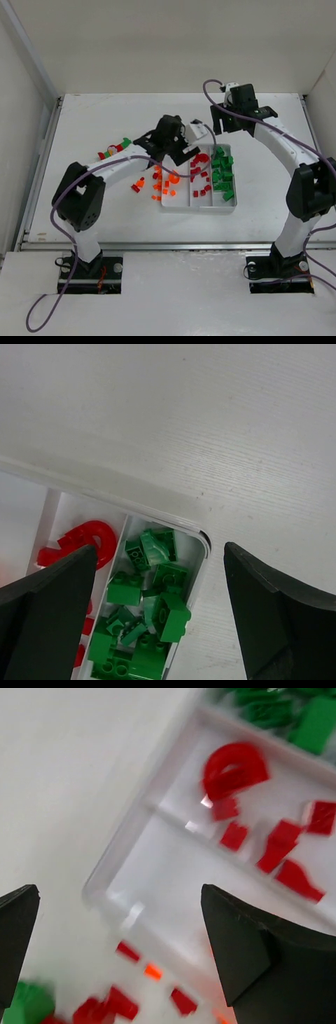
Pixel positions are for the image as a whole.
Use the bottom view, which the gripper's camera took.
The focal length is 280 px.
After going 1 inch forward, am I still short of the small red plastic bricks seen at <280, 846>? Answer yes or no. Yes
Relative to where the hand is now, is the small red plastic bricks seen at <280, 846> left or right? Right
